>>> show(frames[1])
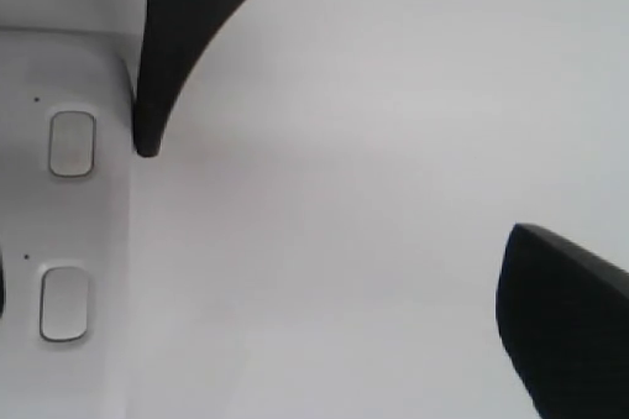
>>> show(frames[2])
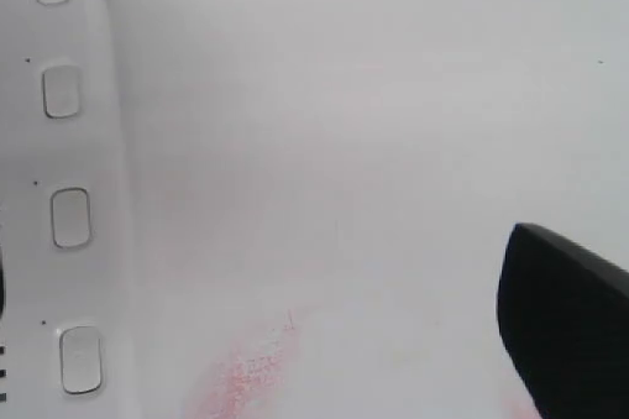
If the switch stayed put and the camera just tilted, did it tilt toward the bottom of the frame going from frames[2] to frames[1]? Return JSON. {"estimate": "no"}
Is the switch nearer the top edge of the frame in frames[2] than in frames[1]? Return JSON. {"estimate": "yes"}
